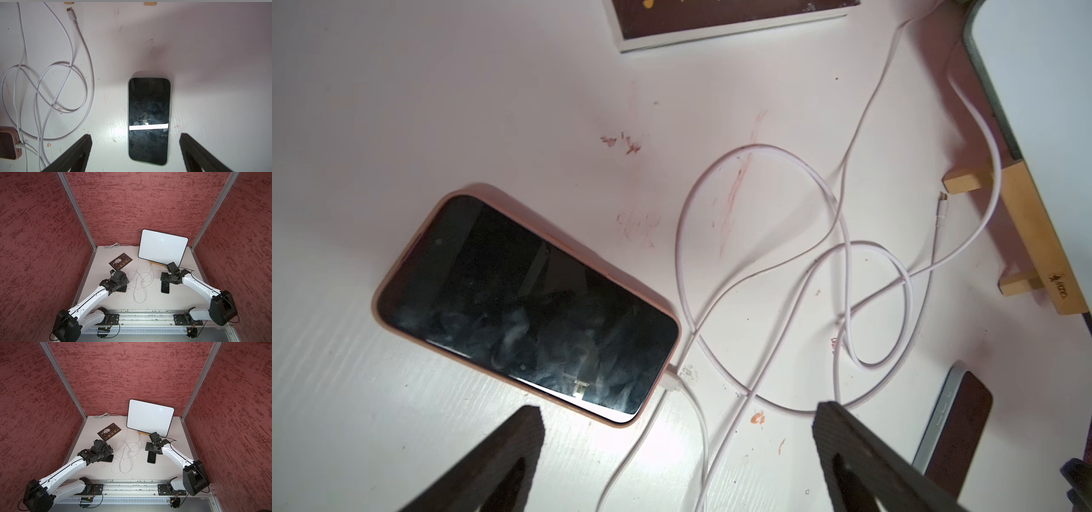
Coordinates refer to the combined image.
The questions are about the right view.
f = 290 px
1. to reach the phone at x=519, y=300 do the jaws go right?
No.
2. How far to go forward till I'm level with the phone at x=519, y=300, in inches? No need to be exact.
Roughly 3 in.
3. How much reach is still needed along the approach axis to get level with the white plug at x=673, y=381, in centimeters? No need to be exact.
Roughly 7 cm.
